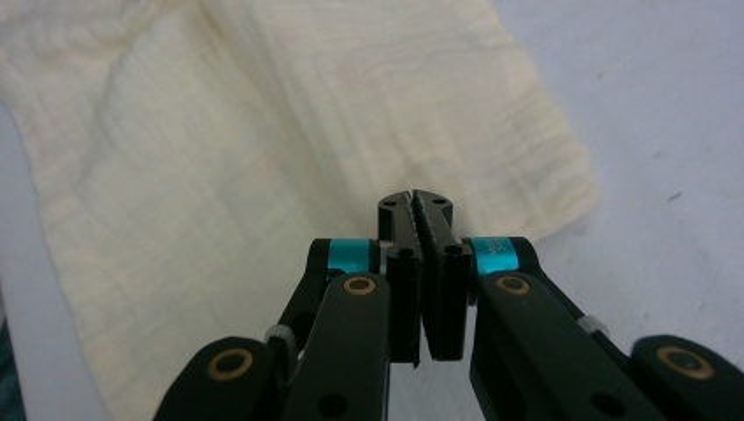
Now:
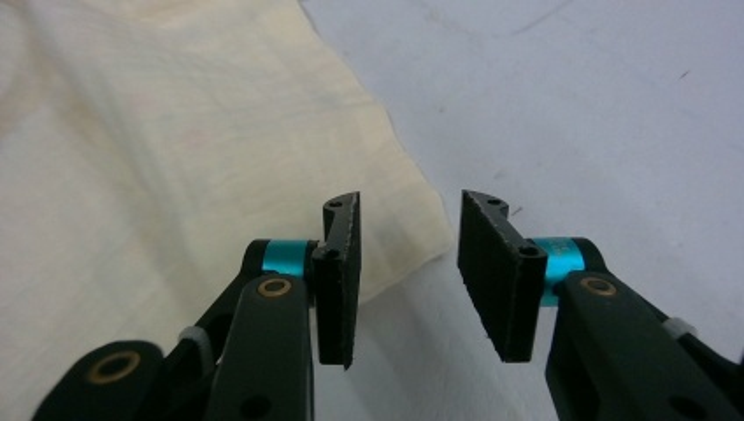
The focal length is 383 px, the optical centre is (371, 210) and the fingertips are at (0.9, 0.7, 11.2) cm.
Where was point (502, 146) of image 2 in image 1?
[666, 123]
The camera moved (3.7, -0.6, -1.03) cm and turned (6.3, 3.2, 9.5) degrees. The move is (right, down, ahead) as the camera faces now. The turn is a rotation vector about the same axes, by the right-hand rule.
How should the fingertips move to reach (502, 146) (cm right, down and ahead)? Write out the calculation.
In image 1: (666, 123)
Lens distortion: small
With the camera's turn undone = (666, 123) rotated by (-6.3, -3.2, -9.5) degrees = (613, 126)
Parallax in x = 613 - 502 = 111 px
Pixels from centre = 613 - 371 = 242 px
Depth = (focal length × move right - pixels from centre × move ahead) / parallax = (383 × 3.7 - 242 × (-1.03)) / 111 = (1417.1 - (-249.26)) / 111 = 1666.36 / 111 = 15.0 cm
Right of the camera = (x - centre x) × depth / focal length = (502 - 371) × 15.0 / 383 = 5.1 cm
Down from the camera = (y - centre y) × depth / focal length = (146 - 210) × 15.0 / 383 = -2.5 cm
From the fingertips = (right, down, depth) - fingertips = (5.1, -2.5, 15.0) - (0.9, 0.7, 11.2) = (4.2, -3.2, 3.8) cm
Between the fingers? no
